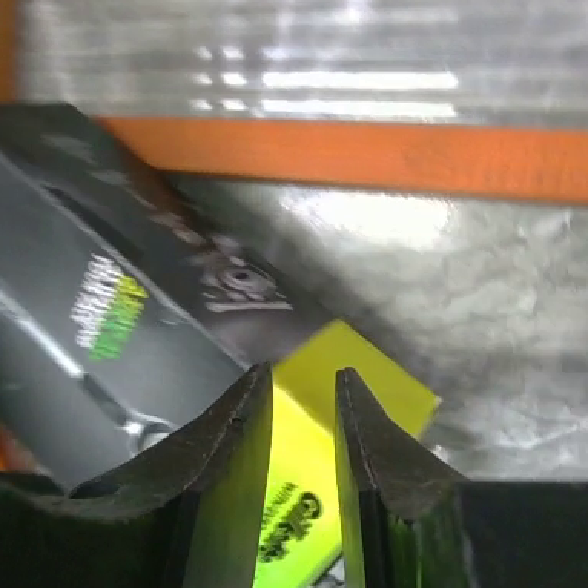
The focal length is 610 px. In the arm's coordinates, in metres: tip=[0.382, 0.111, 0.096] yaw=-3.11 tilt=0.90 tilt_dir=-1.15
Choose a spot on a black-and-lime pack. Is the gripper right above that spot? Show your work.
Black-and-lime pack: pixel (69, 287)
Going straight down, the gripper lands at: (403, 346)
Gap right in the image ≈ -0.081 m
Gap up in the image ≈ 0.023 m
Image right, in the arm's axes = (cos(yaw), sin(yaw)) = (cos(-3.11), sin(-3.11)) = (-1.000, -0.032)
Image up, in the arm's axes = (-sin(yaw), cos(yaw)) = (0.032, -1.000)
Move = gap right × image right + gap up × image up = -0.081 × (-1.000, -0.032) + 0.023 × (0.032, -1.000) = (0.082, -0.020) m
New position = tip + move = (0.382, 0.111) + (0.082, -0.020) = (0.464, 0.091) m
Distance to move = √(0.082² + (-0.020)²) = 0.084 m
Lined up (within 0.02 m)? 0.084 ≥ 0.02, so no
